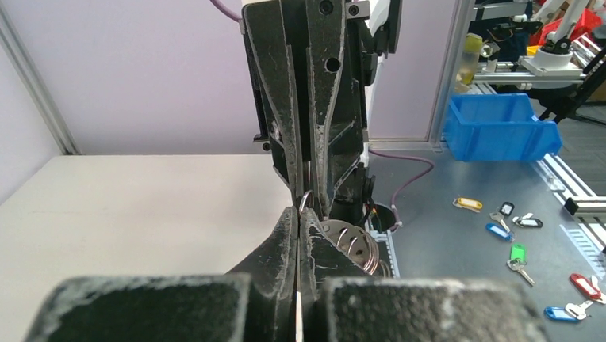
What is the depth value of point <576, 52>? About 147.0 cm from the camera.
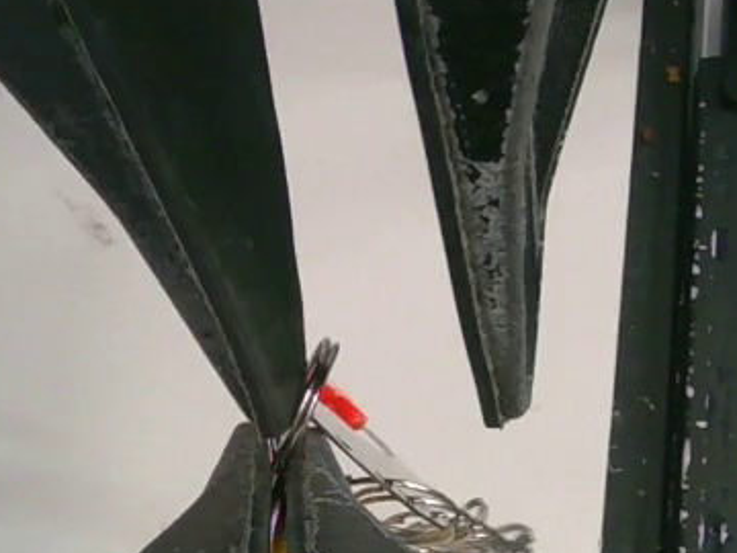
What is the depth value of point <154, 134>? About 9.0 cm from the camera.
